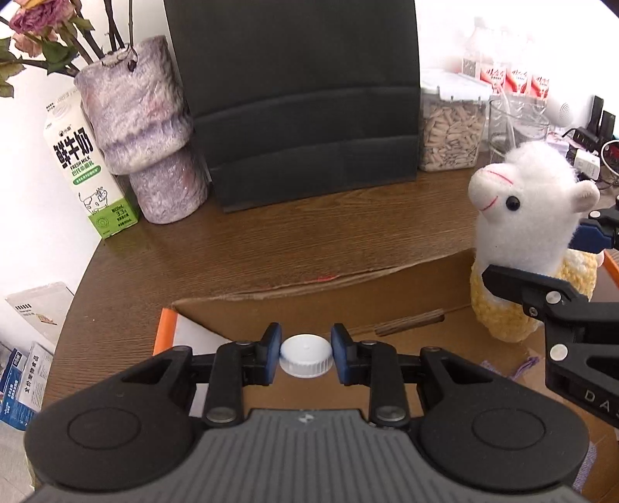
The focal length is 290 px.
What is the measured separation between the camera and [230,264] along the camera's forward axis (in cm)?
29.5

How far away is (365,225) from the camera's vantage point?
307mm

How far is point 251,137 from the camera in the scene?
0.965 ft

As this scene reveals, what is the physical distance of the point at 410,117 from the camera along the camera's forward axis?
0.289 metres

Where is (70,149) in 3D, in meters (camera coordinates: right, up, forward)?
(-0.319, 0.148, 0.271)

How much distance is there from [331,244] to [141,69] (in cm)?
28.5

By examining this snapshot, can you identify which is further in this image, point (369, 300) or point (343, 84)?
point (343, 84)

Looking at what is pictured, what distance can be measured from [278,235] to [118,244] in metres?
0.246

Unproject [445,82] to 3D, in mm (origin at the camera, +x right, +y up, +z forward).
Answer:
(173, 220, 280)

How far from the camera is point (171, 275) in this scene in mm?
295

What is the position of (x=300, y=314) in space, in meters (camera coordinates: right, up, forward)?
(-0.005, -0.036, 0.185)

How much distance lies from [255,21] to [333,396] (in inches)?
13.21

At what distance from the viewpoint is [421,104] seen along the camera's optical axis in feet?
0.943

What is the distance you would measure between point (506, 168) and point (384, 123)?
0.222m

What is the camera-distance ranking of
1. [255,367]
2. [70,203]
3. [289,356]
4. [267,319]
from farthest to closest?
[70,203] > [267,319] > [289,356] > [255,367]

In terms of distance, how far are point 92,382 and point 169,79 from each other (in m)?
0.335

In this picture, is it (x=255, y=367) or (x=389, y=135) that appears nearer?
(x=255, y=367)

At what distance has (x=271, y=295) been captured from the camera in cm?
17.0

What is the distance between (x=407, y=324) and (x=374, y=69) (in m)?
0.252

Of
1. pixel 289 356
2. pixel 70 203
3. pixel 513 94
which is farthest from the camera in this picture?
pixel 70 203

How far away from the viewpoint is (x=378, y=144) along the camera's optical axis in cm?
31.2

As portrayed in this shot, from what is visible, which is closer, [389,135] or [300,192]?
[389,135]

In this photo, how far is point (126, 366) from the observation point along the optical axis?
0.719 ft
